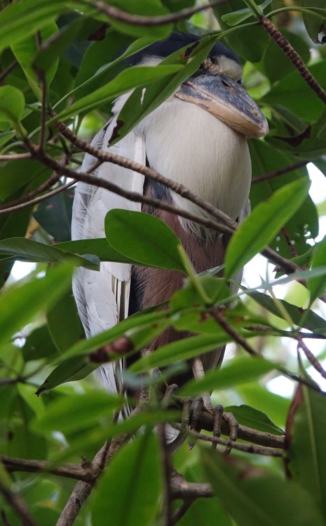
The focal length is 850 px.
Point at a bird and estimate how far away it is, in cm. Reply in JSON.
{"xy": [182, 158], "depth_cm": 94.9}
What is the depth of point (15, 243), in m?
0.661
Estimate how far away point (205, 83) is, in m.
0.992
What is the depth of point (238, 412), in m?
0.798
